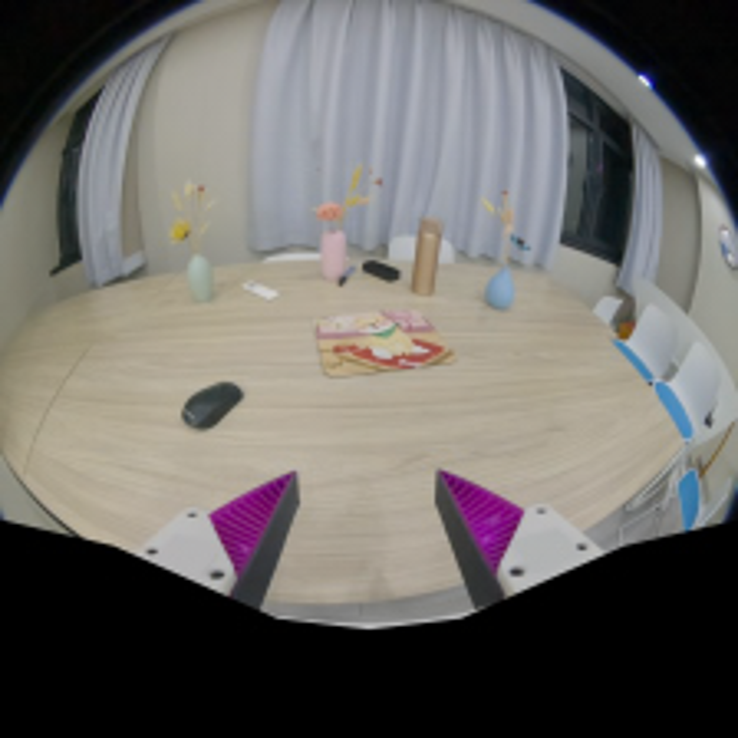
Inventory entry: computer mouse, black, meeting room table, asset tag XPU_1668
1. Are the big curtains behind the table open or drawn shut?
The big curtains behind the table are drawn shut.
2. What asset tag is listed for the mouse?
XPU_1668
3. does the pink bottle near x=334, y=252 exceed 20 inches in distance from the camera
Yes
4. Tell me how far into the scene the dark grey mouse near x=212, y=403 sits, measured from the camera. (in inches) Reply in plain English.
That's 14.9 inches.
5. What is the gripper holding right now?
Nothing, it's empty.
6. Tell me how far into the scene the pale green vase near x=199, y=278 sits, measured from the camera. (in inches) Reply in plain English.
24.6 inches, roughly.
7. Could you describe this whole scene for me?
A gripper with two purple-and-black fingers reaches over a large light wooden table in a room with pale curtains. On the table are three small vases with flowers, a tall brown cylinder, a colourful illustrated mat, a black computer mouse and a few small items. White chairs with blue seats stand along the right side.
